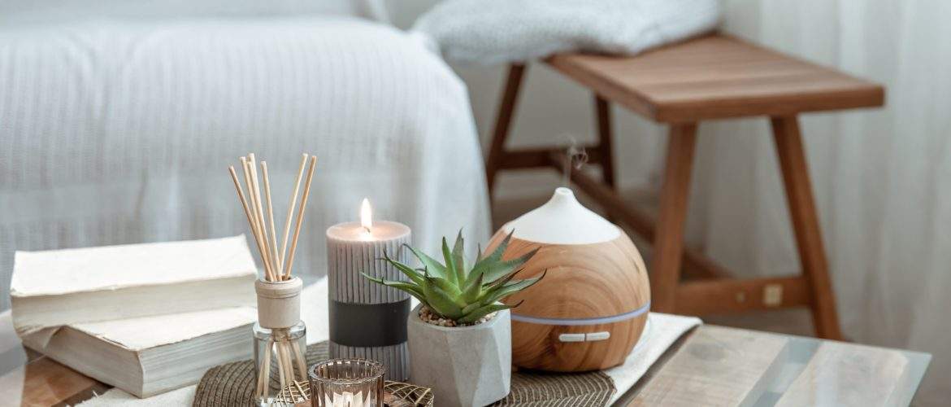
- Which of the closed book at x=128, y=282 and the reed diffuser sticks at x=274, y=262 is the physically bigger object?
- the closed book
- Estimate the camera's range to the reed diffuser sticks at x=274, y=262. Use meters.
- 1.38 meters
